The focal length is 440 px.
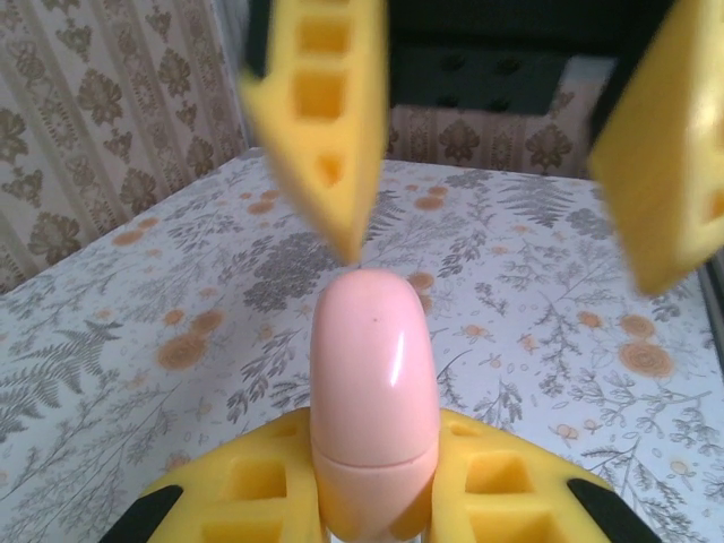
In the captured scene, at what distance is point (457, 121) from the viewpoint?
28.19 inches

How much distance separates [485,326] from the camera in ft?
1.316

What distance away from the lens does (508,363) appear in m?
0.364

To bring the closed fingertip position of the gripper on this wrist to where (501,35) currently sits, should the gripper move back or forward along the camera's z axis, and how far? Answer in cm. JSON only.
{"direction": "forward", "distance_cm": 3.0}

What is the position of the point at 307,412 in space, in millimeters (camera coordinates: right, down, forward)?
(-12, 29, 90)

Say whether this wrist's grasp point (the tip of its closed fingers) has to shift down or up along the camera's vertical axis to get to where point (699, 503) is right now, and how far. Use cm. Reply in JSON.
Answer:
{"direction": "down", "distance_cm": 10.5}

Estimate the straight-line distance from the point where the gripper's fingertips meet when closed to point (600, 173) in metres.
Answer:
0.087

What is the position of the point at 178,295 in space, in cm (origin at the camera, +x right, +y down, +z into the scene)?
(-20.4, 2.6, 47.7)

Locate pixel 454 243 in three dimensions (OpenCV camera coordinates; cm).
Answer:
(10.4, -3.3, 51.9)

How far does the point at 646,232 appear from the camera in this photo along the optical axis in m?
0.085

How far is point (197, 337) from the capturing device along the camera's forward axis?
419 mm

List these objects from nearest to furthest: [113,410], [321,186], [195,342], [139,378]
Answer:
[321,186]
[113,410]
[139,378]
[195,342]

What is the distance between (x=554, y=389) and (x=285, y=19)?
0.332 meters

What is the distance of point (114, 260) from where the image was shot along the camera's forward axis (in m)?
0.545

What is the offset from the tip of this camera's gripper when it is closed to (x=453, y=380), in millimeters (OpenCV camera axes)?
(68, 53, 260)

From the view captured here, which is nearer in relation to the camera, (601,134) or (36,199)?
(601,134)

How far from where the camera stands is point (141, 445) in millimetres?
326

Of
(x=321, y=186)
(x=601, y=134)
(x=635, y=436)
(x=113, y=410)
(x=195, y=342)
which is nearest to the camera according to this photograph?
(x=321, y=186)

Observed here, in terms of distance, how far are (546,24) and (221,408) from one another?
0.332 meters

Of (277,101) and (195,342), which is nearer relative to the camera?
(277,101)

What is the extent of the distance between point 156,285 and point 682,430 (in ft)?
1.651

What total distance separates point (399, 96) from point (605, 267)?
0.399 metres

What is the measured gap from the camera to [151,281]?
0.504 meters

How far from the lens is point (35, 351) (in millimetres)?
420

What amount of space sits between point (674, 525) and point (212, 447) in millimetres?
300

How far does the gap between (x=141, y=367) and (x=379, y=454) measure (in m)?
0.391

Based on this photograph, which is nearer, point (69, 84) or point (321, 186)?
point (321, 186)
